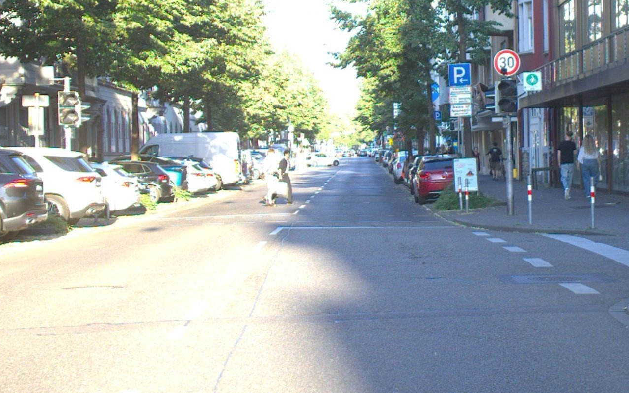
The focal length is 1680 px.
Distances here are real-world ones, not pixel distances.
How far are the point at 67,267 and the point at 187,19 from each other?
27592 mm

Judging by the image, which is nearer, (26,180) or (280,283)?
(280,283)

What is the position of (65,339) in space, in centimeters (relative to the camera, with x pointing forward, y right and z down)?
(1358, -200, 114)

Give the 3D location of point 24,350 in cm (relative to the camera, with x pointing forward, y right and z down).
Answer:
(1293, -222, 117)

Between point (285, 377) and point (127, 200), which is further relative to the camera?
point (127, 200)

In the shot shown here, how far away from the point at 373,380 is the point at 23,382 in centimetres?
228

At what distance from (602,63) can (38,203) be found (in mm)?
18651

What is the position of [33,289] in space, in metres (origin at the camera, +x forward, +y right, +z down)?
(18.64, -3.10, 1.02)

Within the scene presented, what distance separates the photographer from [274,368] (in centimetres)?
1166

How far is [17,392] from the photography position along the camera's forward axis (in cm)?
1067

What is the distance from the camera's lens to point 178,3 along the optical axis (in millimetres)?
50866

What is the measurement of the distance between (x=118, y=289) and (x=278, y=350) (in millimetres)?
5933

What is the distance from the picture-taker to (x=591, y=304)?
16082mm

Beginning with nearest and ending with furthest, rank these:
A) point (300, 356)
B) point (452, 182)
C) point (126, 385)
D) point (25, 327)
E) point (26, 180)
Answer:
1. point (126, 385)
2. point (300, 356)
3. point (25, 327)
4. point (26, 180)
5. point (452, 182)

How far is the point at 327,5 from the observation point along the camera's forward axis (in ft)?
230

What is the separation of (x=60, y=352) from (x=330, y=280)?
264 inches

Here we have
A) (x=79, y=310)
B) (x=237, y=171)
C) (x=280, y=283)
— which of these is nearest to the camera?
(x=79, y=310)

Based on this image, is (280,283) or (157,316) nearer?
(157,316)

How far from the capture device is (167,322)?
14.9m

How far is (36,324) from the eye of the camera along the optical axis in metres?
15.0

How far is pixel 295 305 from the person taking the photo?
1630cm

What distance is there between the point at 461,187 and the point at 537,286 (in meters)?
28.4

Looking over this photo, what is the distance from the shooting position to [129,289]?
18311mm
